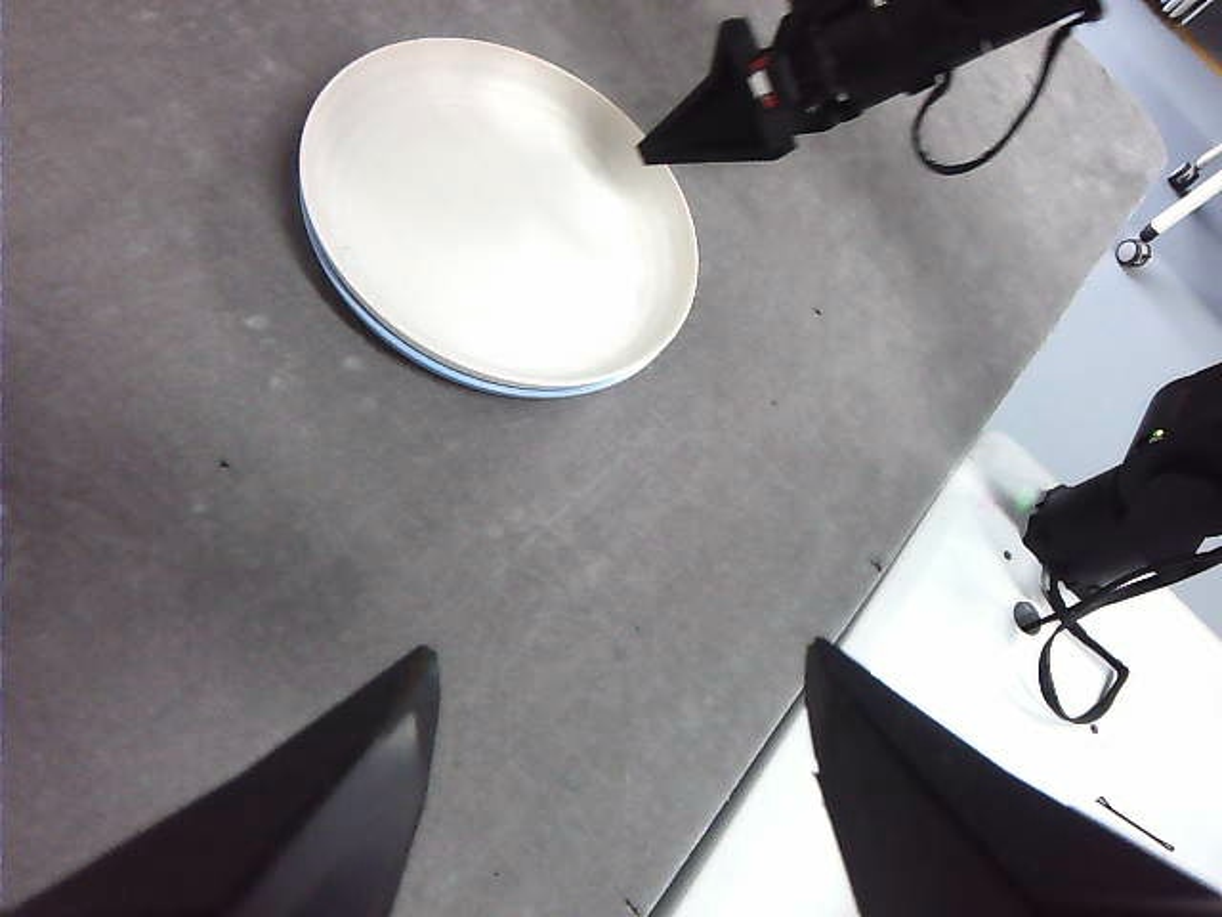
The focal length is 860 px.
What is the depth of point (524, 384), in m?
0.410
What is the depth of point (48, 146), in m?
0.378
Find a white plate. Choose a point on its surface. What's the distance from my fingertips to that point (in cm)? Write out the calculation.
Where the fingertips would meet: pixel (632, 668), depth ≈ 12.3 cm
White plate: pixel (497, 211), depth ≈ 45.9 cm
Forward = object depth − fingertip depth = 45.9 − 12.3 = 33.6 cm
Right of the fingertips ≈ -6.9 cm
Down from the fingertips ≈ -16.1 cm
Total distance = √(forward² + right² + down²) = √(33.6² + (-6.9)² + (-16.1)²) = 37.9 cm
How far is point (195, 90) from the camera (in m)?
0.418
